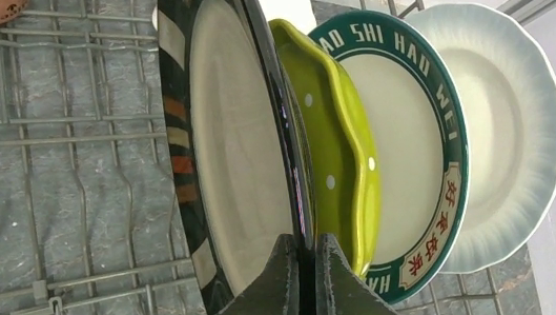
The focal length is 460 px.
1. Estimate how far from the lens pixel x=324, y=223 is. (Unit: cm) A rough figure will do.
23 centimeters.
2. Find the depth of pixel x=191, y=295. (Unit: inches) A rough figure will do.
14 inches.
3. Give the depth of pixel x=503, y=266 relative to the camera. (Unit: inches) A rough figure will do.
19 inches.
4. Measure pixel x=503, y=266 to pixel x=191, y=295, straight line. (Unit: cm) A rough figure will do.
36 centimeters.
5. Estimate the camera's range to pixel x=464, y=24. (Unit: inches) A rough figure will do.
13 inches.
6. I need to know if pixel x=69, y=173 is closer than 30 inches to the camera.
Yes.
